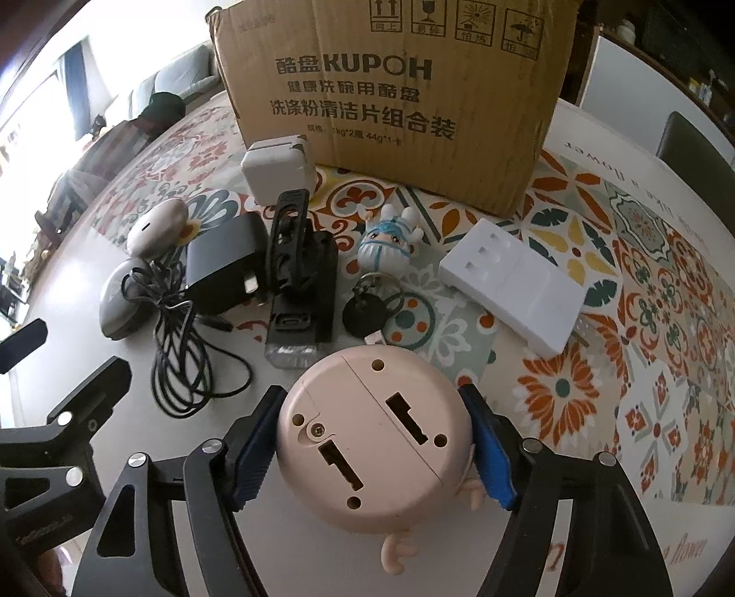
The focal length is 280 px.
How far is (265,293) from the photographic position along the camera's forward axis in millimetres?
146

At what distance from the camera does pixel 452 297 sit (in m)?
0.14

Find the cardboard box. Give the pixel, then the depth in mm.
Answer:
(395, 92), 115 mm

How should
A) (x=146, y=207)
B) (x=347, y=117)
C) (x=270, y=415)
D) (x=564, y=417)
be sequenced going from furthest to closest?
(x=146, y=207) → (x=347, y=117) → (x=564, y=417) → (x=270, y=415)

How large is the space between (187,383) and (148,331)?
0.227 ft

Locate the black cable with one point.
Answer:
(183, 349)

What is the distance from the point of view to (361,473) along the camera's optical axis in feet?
0.25

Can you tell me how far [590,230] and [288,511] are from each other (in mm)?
266

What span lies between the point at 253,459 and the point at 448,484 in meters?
0.06

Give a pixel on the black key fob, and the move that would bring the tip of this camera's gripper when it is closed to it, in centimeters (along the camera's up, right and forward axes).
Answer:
(365, 312), offset (3.8, -0.4, 0.7)

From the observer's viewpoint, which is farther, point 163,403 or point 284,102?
point 284,102

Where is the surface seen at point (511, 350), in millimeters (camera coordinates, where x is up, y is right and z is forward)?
(-17, 70, 129)

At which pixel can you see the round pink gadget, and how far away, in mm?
[374,441], 81 mm

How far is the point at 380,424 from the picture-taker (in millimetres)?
84

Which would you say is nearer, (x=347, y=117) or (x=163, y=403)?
(x=163, y=403)

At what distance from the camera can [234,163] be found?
22.2cm

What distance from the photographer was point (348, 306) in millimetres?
139

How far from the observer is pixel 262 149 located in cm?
14.9

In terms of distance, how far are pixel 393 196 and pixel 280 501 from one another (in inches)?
7.50

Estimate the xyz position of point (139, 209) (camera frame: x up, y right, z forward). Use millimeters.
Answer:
(115, -252, 213)

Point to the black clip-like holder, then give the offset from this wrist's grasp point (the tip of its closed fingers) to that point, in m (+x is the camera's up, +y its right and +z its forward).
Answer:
(298, 271), offset (0.054, -0.030, -0.020)

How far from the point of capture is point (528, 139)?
10.6 centimetres
